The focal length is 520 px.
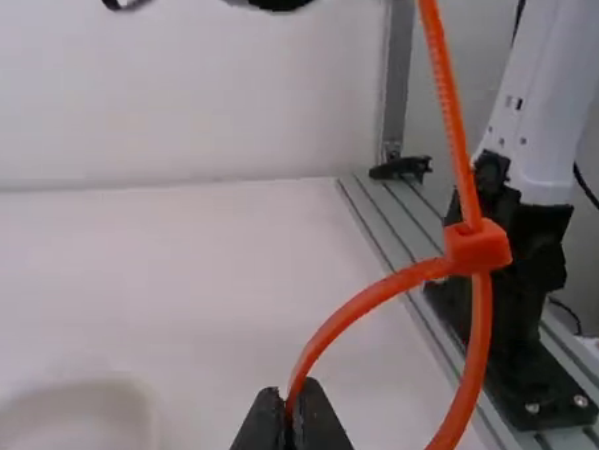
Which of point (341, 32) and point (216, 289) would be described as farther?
point (341, 32)

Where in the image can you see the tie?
(454, 125)

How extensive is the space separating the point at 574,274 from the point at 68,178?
1087mm

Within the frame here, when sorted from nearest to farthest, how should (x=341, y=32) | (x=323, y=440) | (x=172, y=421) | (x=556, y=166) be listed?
(x=323, y=440) < (x=556, y=166) < (x=172, y=421) < (x=341, y=32)

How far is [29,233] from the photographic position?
0.764 meters

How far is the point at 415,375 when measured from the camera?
492 millimetres

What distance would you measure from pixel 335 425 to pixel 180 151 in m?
0.904

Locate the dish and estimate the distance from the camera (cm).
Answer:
(52,430), 41.8 cm

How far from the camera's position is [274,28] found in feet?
2.832

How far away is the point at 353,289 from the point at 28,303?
15.18 inches

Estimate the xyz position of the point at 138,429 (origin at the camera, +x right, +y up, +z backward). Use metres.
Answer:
(-0.130, -0.164, -0.411)

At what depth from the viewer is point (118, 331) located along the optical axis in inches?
21.70

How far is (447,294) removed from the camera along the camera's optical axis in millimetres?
538

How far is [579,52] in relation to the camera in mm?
350

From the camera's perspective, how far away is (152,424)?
0.387 m

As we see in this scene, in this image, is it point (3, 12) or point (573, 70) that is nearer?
point (573, 70)

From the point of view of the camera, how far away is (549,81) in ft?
1.171

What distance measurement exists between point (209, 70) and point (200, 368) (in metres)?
0.558

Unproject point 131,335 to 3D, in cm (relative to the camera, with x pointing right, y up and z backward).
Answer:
(-17.9, -11.7, -54.4)
